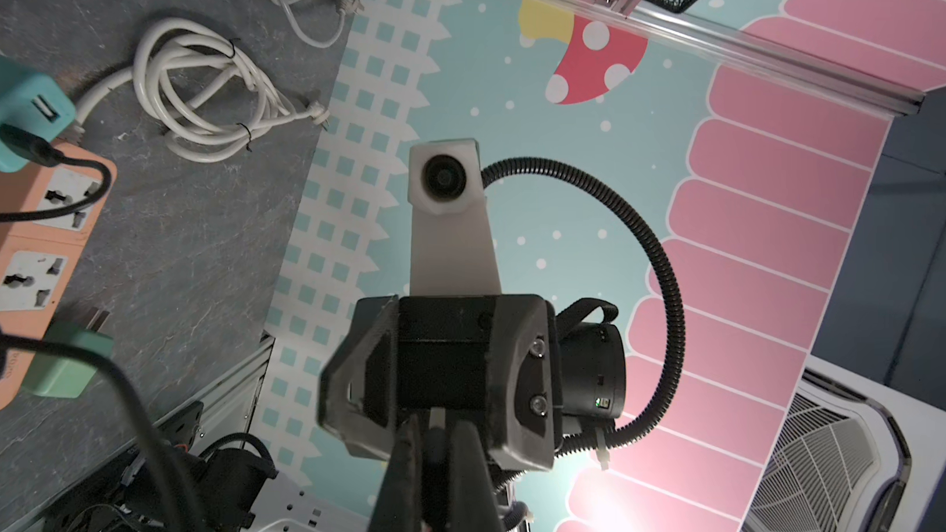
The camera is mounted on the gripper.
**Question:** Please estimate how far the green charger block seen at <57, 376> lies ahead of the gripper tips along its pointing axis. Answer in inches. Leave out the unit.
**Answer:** 5.6

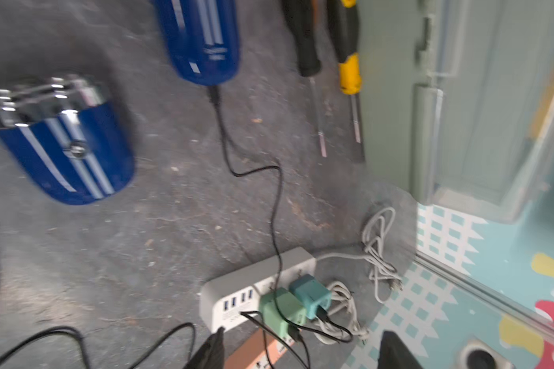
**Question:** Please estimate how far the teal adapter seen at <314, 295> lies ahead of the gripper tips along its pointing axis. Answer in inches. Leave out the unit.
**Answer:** 7.5

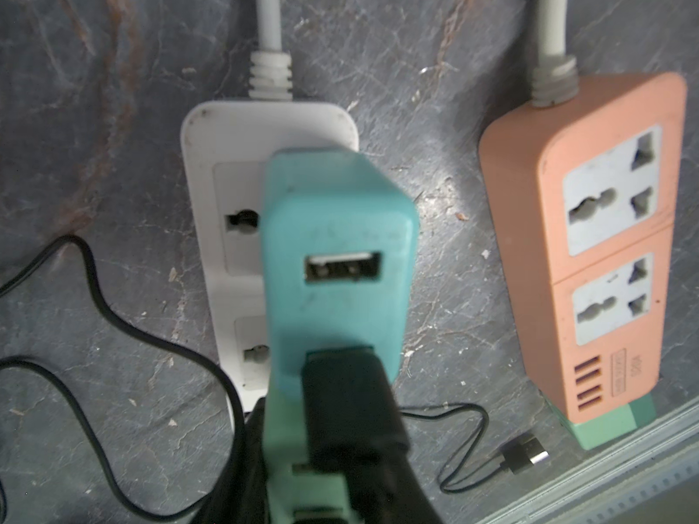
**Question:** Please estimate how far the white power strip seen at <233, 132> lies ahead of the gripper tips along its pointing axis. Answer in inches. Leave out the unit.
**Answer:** 1.5

